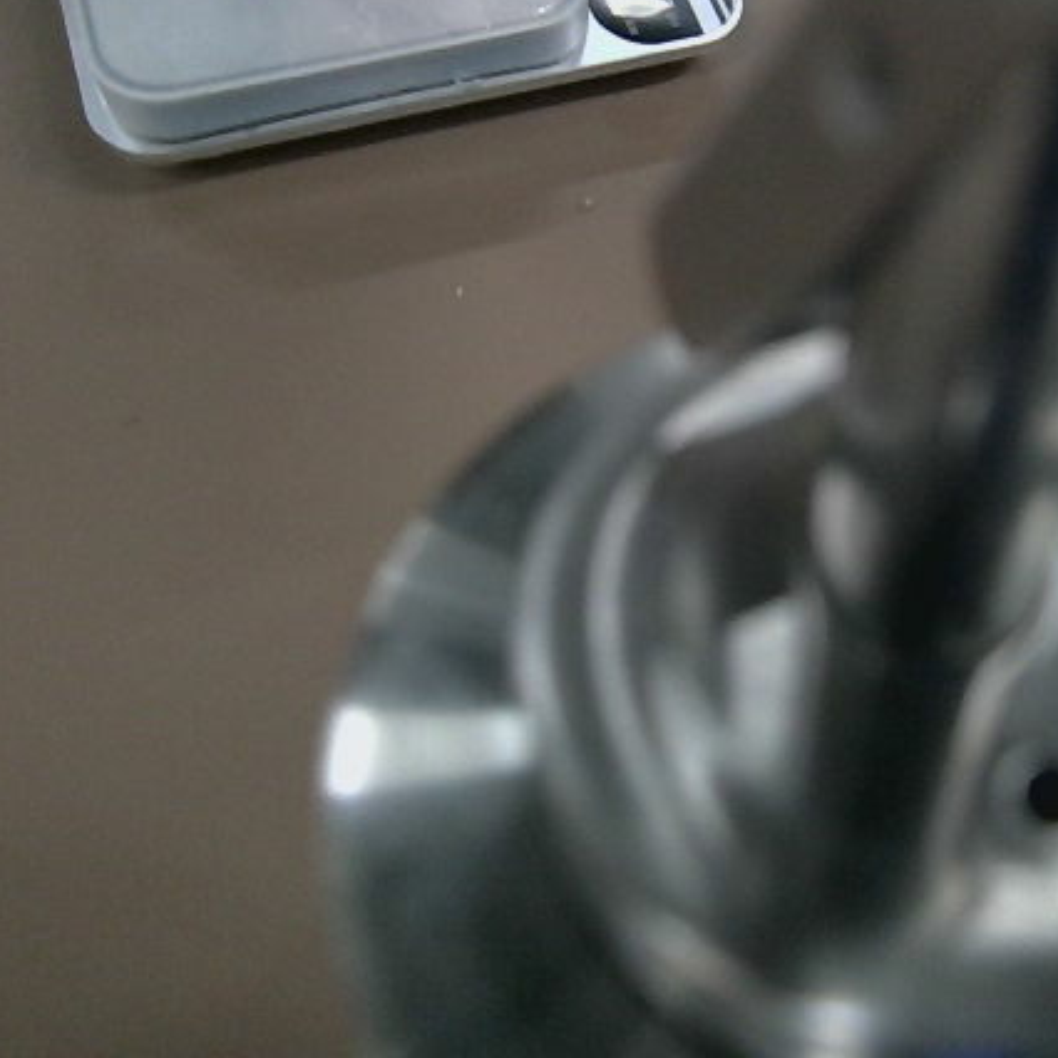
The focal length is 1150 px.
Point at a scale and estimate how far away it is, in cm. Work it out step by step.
Location: (219, 38)
Opposite edges: (65, 13), (738, 13)
Size in pixels = 738 − 65 = 673 px
True size ≈ 20.1 cm
Depth = focal length × true size ÷ size in pixels = 1150 × 20.1 ÷ 673 = 34.3 cm
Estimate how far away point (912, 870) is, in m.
0.13
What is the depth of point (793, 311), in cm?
11.4
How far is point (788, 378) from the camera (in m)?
0.17
